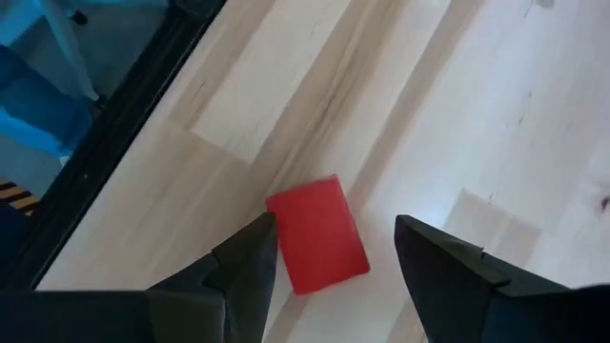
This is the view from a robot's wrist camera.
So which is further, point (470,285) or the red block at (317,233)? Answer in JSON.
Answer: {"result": "red block at (317,233)"}
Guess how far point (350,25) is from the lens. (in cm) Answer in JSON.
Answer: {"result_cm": 14.9}
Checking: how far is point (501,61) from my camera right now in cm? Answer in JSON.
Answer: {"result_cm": 14.4}
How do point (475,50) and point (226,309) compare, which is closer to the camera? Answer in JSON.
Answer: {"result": "point (226,309)"}
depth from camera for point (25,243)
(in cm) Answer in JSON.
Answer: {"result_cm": 13.5}
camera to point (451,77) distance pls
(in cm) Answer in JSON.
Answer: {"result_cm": 14.3}
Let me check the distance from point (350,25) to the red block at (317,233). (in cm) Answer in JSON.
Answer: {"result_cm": 10.1}
